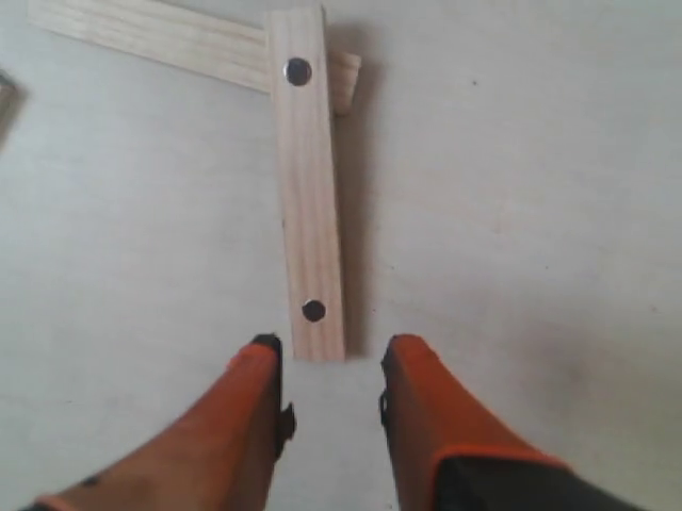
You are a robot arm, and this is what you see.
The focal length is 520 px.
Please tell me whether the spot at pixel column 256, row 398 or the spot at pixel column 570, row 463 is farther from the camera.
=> The spot at pixel column 570, row 463 is the farther one.
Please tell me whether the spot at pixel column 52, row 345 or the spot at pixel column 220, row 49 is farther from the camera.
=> The spot at pixel column 52, row 345 is the farther one.
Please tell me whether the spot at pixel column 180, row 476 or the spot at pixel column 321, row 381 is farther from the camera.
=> The spot at pixel column 321, row 381 is the farther one.
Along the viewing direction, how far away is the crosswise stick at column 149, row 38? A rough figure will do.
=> Its depth is about 165 mm.
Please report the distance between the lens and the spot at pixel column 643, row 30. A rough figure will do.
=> That's 154 mm.
